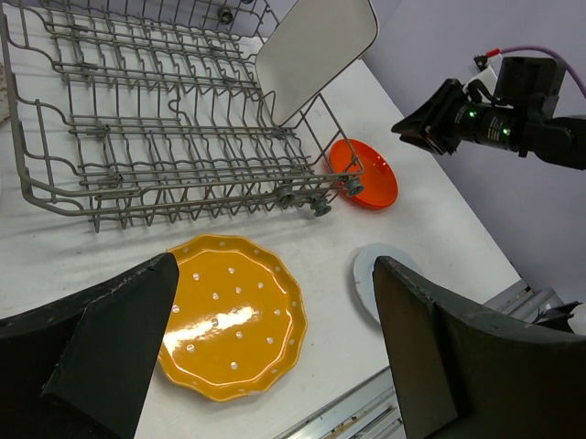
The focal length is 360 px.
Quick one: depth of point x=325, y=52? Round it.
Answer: Roughly 21 inches
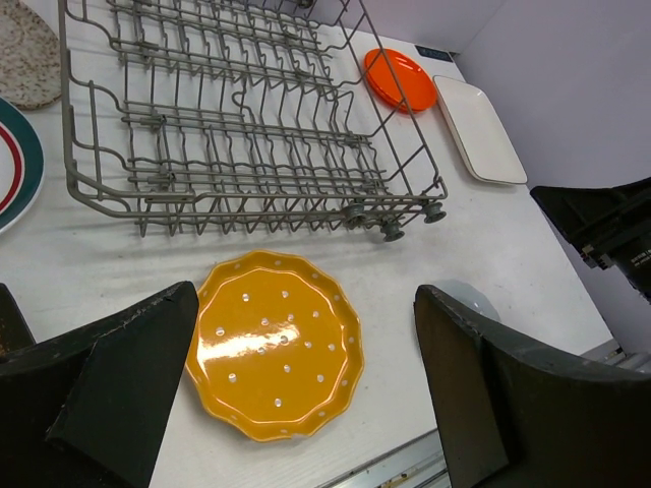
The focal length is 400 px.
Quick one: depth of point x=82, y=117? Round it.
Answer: Roughly 17 inches
